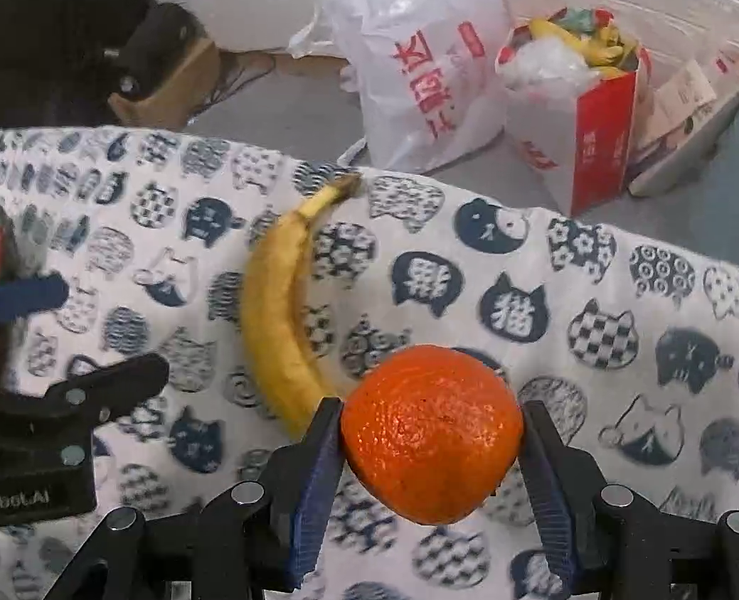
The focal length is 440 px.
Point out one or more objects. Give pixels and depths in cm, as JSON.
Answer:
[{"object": "orange", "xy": [433, 433], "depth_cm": 9.3}, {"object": "cat-print tablecloth", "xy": [663, 355], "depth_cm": 19.0}]

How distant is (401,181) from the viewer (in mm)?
244

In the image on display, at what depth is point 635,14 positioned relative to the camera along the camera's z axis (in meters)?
0.450

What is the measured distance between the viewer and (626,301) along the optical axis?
0.653ft

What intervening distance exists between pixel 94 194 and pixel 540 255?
33.4cm

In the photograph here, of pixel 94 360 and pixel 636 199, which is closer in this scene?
pixel 94 360

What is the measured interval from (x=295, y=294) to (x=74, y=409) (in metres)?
0.137

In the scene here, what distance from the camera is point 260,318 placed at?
0.217 m

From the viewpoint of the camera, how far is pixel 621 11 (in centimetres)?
45.8

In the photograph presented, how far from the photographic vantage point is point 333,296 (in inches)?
9.54

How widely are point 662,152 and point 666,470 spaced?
20.97 inches

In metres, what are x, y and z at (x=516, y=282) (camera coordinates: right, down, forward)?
(0.075, -0.009, 0.217)

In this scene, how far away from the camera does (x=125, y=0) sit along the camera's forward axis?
0.702m

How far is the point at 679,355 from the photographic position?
0.613ft

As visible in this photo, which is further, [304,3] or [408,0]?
[304,3]

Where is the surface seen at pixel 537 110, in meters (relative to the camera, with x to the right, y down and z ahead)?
(0.189, -0.223, 0.450)

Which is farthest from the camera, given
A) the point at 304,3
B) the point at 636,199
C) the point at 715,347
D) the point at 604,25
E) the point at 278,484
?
the point at 304,3

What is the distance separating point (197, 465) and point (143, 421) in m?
0.047
